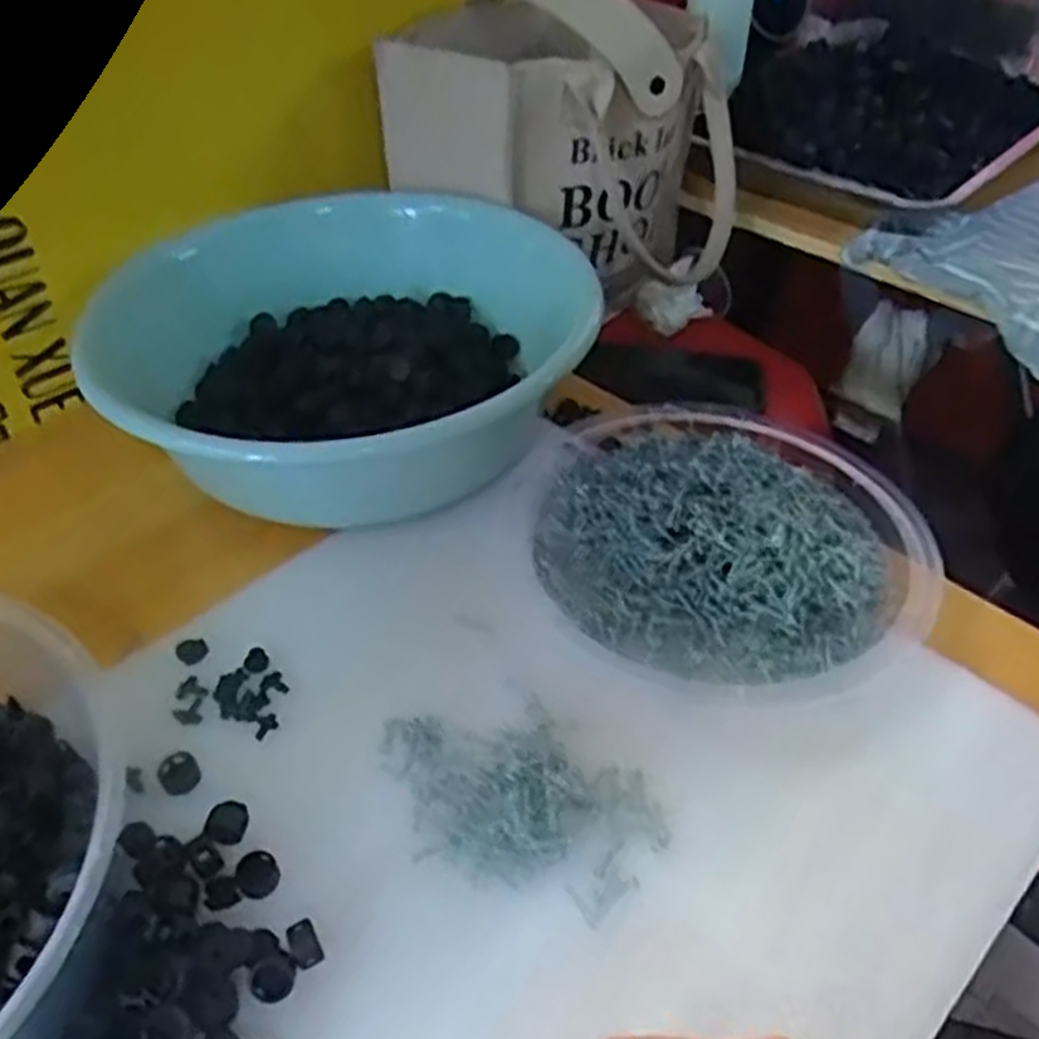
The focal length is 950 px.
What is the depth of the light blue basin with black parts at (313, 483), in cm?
58.2
